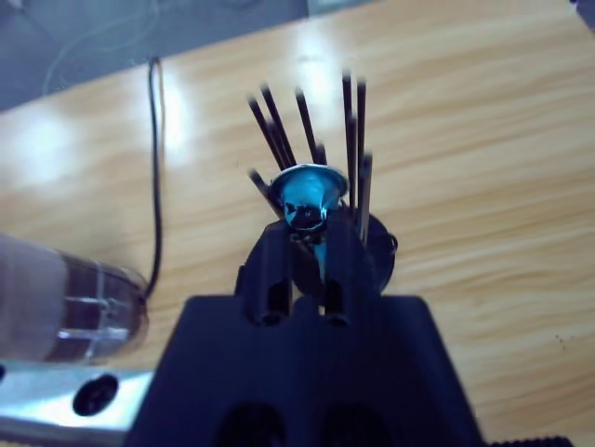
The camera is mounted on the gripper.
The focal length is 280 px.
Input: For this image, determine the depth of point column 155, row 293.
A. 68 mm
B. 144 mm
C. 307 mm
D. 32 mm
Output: C
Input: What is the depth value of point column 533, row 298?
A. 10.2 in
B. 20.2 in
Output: A
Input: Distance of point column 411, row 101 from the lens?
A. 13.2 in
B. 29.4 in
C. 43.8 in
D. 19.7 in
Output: A
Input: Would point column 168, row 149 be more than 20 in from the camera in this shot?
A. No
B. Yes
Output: A
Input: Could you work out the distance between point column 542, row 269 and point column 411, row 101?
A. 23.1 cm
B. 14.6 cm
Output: A
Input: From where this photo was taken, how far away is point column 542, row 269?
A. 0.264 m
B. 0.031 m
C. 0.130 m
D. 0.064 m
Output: A
